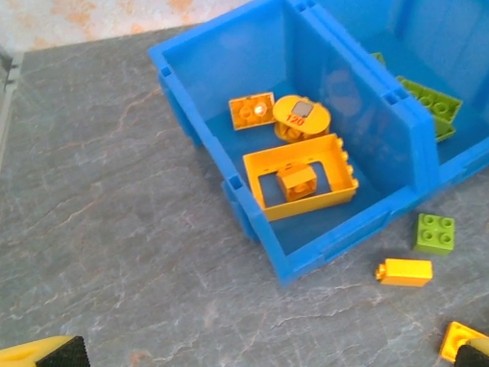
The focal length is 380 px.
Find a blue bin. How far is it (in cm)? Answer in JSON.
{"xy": [304, 40], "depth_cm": 37.2}
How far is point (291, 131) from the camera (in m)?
0.407
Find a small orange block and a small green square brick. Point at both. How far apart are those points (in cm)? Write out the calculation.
Small orange block: pixel (297, 180), depth ~ 36.6 cm
Small green square brick: pixel (436, 229), depth ~ 35.2 cm
Gap in the image plane ~ 13.7 cm
Depth gap = 36.6 - 35.2 = 1.4 cm
Total distance = sqrt(gap in the image plane**2 + depth gap**2) = sqrt(13.7**2 + 1.4**2) = 13.8 cm
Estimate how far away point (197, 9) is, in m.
0.523
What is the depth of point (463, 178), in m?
0.359
